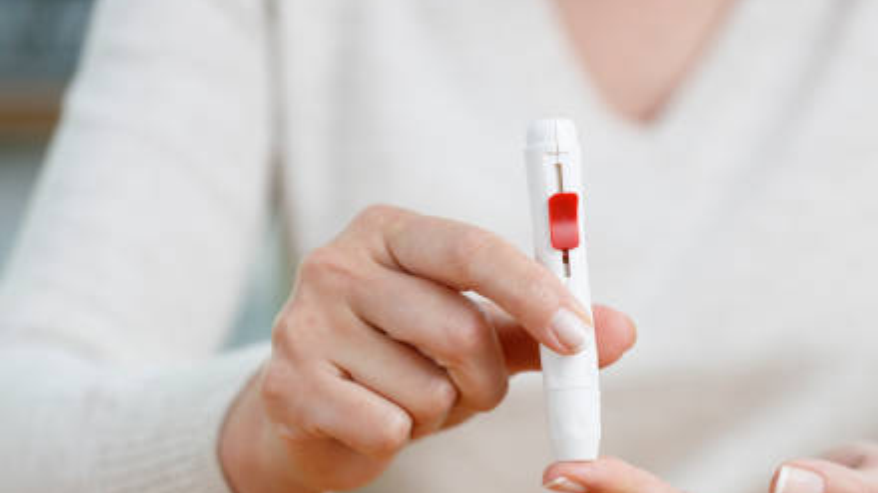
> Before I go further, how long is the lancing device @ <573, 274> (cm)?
Roughly 10.0 centimetres.
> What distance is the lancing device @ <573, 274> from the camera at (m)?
That's 0.647 metres.
